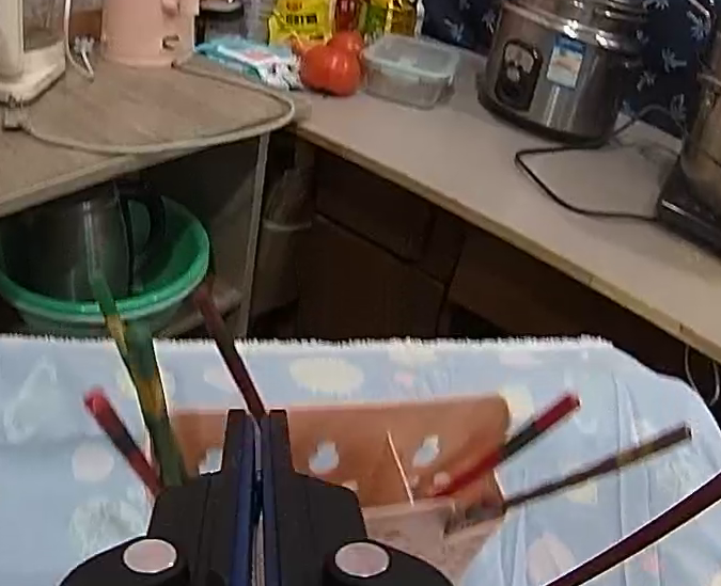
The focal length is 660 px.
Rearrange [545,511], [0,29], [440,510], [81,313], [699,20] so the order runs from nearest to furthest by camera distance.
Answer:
[440,510], [545,511], [0,29], [81,313], [699,20]

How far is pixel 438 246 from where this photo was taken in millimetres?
981

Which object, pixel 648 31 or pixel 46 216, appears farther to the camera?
pixel 648 31

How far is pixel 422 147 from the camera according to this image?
0.91 meters

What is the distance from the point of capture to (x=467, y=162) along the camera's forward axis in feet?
2.91

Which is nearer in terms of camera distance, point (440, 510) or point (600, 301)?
point (440, 510)

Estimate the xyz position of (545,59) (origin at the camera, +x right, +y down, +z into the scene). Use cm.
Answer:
(29.4, -35.2, 94.3)

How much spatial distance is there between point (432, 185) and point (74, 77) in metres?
0.52

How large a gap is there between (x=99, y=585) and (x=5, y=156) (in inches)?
26.98

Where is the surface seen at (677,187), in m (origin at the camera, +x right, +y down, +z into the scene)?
(0.460, -0.143, 0.858)

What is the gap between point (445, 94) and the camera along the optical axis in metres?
1.10

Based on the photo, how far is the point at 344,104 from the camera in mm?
983

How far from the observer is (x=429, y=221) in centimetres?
97.6

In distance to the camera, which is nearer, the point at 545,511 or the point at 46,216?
the point at 545,511

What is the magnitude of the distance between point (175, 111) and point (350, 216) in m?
0.37

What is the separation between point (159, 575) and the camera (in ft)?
0.24

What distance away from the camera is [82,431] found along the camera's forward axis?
1.402 ft

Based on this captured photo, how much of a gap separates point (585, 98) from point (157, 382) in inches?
36.90

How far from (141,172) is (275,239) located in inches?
10.16

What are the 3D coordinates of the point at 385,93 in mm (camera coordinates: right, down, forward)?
(44, -318, 1020)

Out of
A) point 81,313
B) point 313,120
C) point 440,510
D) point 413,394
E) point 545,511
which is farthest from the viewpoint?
point 313,120

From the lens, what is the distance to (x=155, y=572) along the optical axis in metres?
0.07

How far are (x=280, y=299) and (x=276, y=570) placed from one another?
1161 millimetres
